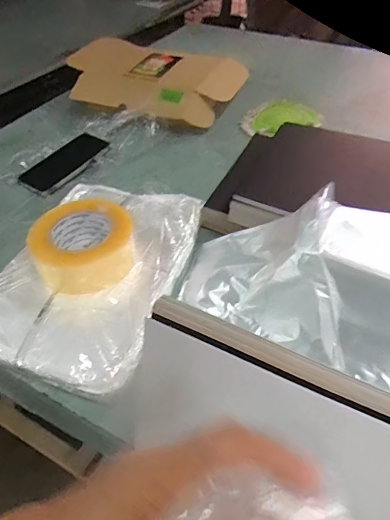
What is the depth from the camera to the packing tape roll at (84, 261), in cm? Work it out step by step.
Edges: (26, 246), (134, 246)
Physical span parallel to the image plane ≈ 14.1 cm
Apparent span = 134 - 26 = 108 px
Focal length ≈ 400 px
Distance from the camera = focal length * physical span / apparent span = 400 * 14.1 / 108 = 52.2 cm
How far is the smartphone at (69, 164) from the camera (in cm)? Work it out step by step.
Edges: (28, 188), (101, 139)
Physical span parallel to the image plane ≈ 16.0 cm
Apparent span = sqrt((101 - 28)^2 + (188 - 139)^2) = 88 px
Distance from the camera = focal length * physical span / apparent span = 400 * 16.0 / 88 = 72.7 cm
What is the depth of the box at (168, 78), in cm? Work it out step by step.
Edges: (66, 59), (239, 89)
Physical span parallel to the image plane ≈ 38.1 cm
Apparent span = sqrt((239 - 66)^2 + (89 - 59)^2) = 176 px
Distance from the camera = focal length * physical span / apparent span = 400 * 38.1 / 176 = 86.6 cm
